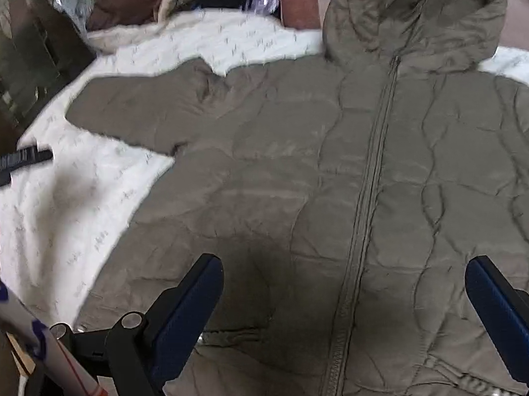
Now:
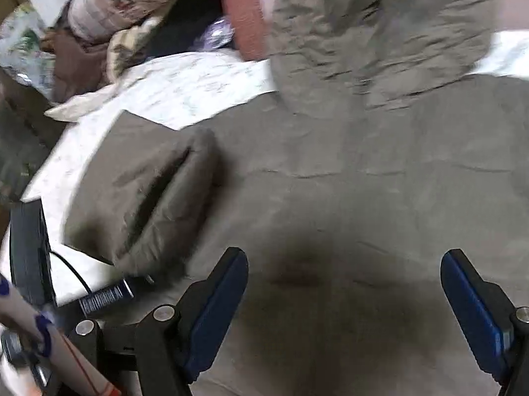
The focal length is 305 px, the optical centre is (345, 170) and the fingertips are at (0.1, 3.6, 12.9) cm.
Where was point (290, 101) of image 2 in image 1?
[339, 61]
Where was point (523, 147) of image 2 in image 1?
[509, 119]
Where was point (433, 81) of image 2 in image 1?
[448, 67]
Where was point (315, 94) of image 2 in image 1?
[359, 59]
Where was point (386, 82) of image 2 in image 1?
[414, 60]
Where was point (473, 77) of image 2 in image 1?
[477, 71]
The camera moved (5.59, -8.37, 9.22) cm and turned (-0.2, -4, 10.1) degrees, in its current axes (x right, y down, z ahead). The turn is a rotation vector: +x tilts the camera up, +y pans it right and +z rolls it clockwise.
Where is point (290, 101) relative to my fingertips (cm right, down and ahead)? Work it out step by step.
In image 1: (339, 61)
Lens distortion: small
Without the rotation = (339, 61) rotated by (0.2, 4, -10.1) degrees = (341, 61)
Disparity in x = 341 - 290 = 51 px
Pixels from centre = 341 - 345 = -4 px
Depth = (focal length * move right - pixels from centre * move ahead) / disparity = (305 * 5.59 - (-4) * 9.22) / 51 = (1704.95 - (-36.88)) / 51 = 1741.83 / 51 = 34.2 cm
Right of the camera: about -6.2 cm
Down from the camera: about -7.9 cm
From the fingertips = (right, down, depth) - fingertips = (-6.2, -7.9, 34.2) - (0.1, 3.6, 12.9) = (-6.3, -11.5, 21.3) cm
Would closing now pinch that exact spot? no
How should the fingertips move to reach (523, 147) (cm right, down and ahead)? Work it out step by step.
In image 1: (509, 119)
Lens distortion: too large to triangulate
Estimated depth: about 24.2 cm
Right of the camera: about 16.2 cm
Down from the camera: about -2.1 cm
From the fingertips = (right, down, depth) - fingertips = (16.2, -2.1, 24.2) - (0.1, 3.6, 12.9) = (16.1, -5.7, 11.3) cm
Would closing now pinch that exact spot? no
